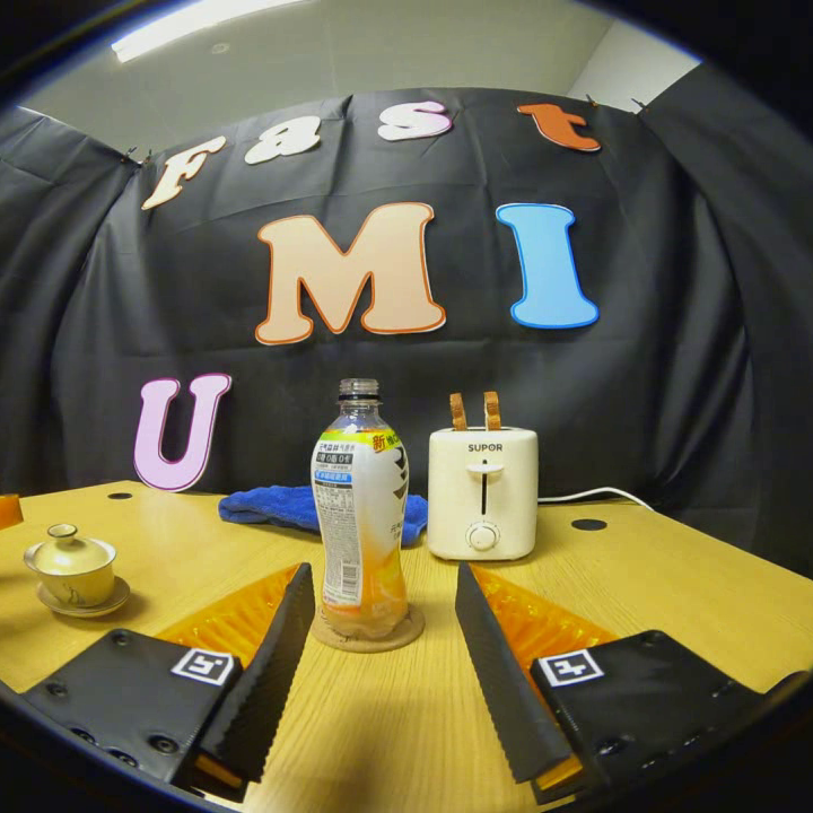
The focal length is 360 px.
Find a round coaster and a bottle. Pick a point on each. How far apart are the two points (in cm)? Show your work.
Round coaster: at (410, 628), depth ≈ 24.1 cm
Bottle: at (360, 455), depth ≈ 20.7 cm
Gap in the image plane ≈ 16.9 cm
Depth gap = 24.1 - 20.7 = 3.4 cm
Distance = √(gap in the image plane² + depth gap²) = √(16.9² + 3.4²) = 17.2 cm
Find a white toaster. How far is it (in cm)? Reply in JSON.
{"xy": [480, 461], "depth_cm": 36.5}
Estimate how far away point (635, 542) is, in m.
0.362
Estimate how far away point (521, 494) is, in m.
0.356
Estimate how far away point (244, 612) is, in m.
0.096
